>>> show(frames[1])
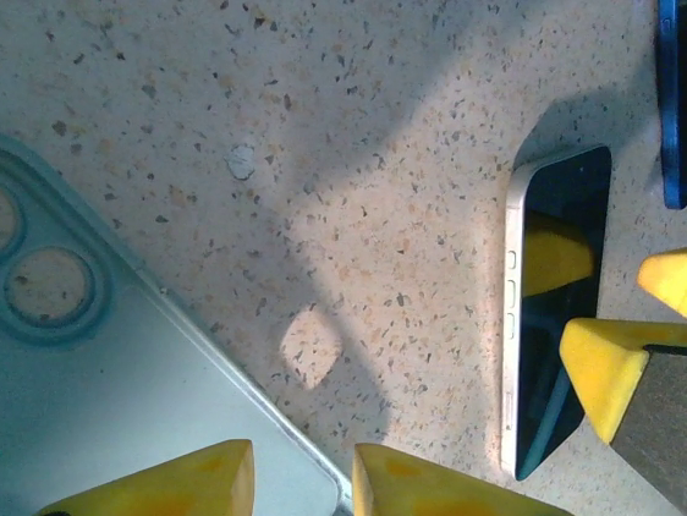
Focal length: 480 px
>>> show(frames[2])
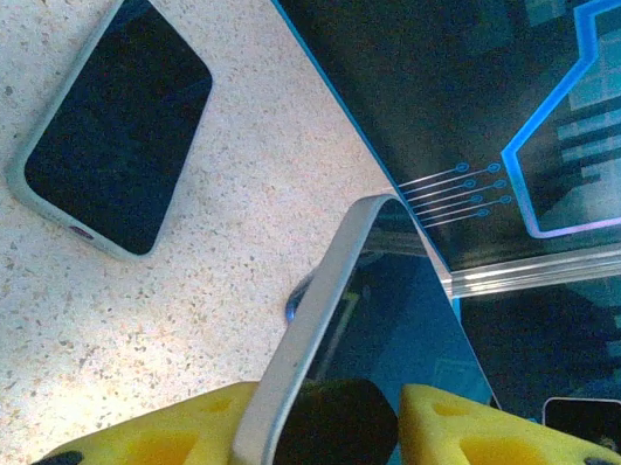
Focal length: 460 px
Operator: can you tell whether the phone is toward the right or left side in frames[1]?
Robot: Right
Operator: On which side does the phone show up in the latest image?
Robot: Left
